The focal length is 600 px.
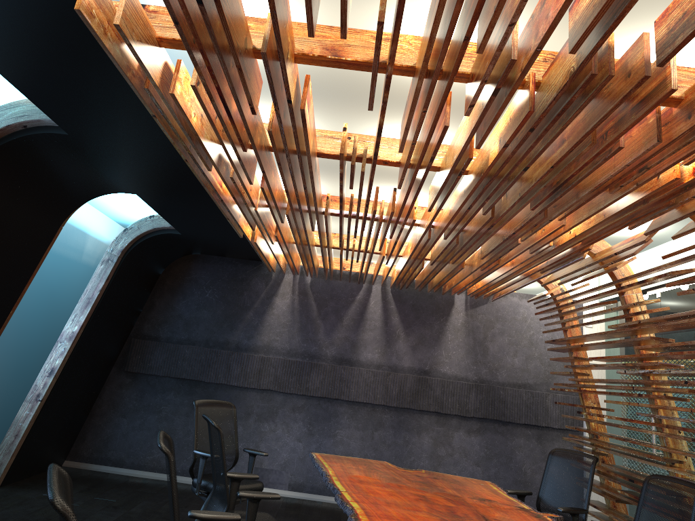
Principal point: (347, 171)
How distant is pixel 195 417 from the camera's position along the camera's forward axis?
5684mm

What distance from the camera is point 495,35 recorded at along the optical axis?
2.40 metres

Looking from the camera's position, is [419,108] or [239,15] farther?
[419,108]

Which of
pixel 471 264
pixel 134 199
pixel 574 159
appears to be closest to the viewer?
pixel 574 159

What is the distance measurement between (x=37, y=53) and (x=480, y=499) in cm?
455

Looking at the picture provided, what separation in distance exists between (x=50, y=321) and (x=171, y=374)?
1.81 meters

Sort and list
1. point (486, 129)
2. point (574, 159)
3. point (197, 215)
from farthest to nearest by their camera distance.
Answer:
point (197, 215), point (574, 159), point (486, 129)

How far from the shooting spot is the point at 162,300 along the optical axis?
8729 mm

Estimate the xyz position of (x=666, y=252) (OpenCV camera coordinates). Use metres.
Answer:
(3.75, 0.95, 6.99)

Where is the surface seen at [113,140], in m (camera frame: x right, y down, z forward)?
(-1.71, -0.22, 4.36)

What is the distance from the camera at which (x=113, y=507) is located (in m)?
6.33

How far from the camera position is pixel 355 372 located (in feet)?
27.6

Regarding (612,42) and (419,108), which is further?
(419,108)

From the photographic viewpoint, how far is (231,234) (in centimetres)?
709

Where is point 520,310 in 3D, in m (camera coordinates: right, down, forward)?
(2.54, 2.05, 8.76)

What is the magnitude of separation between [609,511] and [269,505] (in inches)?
153

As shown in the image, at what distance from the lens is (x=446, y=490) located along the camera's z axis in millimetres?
5005

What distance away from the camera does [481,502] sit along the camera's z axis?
469 centimetres

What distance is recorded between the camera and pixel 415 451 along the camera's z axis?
813cm

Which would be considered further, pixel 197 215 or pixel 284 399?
pixel 284 399

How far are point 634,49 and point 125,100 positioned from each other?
9.15ft

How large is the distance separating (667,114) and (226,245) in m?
6.00

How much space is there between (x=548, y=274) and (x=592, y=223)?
78.5 inches
